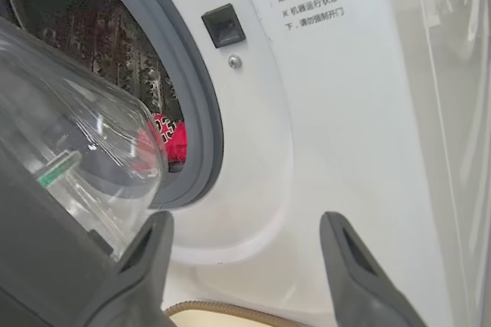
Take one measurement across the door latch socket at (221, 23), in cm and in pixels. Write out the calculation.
Actual span ≈ 2.2 cm
Edge pixels: (216, 9), (230, 44)
Span in pixels = √((230 - 216)² + (44 - 9)²) = 38 px
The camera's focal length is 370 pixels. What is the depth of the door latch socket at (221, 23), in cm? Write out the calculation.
Distance = focal length · actual span / span in pixels = 370 · 2.2 / 38 = 21.4 cm
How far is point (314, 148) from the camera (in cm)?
24.0
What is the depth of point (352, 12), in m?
0.17
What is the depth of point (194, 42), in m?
0.25
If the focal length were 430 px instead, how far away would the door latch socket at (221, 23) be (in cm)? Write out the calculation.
Distance = focal length · actual span / span in pixels = 430 · 2.2 / 38 = 24.9 cm
